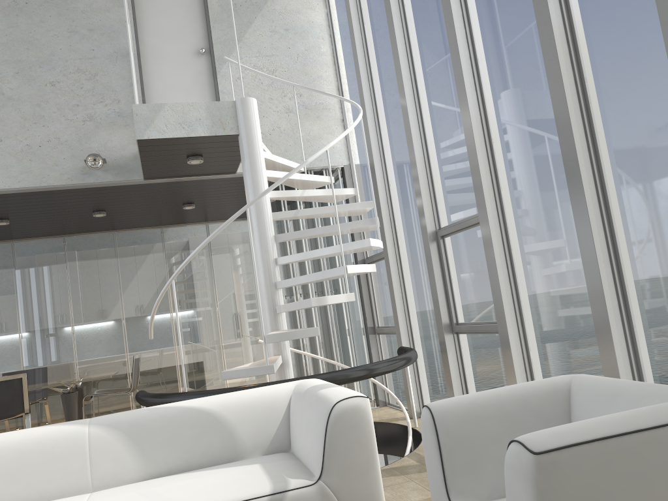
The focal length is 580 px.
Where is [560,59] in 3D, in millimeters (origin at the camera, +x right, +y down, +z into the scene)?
(1173, -990, 2992)

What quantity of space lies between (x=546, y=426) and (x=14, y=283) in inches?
308

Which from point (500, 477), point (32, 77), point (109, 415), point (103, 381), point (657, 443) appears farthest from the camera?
point (103, 381)

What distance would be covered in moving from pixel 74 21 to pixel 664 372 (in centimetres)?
607

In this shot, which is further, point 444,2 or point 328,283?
point 328,283

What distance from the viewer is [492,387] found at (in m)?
4.18

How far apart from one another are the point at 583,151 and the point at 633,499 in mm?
1964

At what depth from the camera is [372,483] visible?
2.57 meters

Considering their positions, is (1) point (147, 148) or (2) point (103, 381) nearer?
(1) point (147, 148)

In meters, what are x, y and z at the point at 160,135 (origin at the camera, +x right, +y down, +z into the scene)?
(-1.43, -0.95, 4.77)

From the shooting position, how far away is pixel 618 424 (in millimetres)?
1472

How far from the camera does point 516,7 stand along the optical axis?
345 centimetres

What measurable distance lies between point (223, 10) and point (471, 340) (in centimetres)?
450

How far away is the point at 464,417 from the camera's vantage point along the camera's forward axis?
2.06 meters

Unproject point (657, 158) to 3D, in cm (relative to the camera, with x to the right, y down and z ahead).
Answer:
(146, -41, 261)

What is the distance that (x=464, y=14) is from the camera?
3.95 m

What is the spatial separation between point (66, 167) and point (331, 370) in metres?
3.43

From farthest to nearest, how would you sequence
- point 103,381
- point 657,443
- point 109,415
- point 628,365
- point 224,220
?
1. point 224,220
2. point 103,381
3. point 109,415
4. point 628,365
5. point 657,443

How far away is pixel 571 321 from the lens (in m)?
3.28

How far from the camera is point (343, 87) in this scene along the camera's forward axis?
259 inches

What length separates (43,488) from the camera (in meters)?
2.82

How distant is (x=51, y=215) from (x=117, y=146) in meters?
1.66

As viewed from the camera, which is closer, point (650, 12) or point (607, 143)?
point (650, 12)
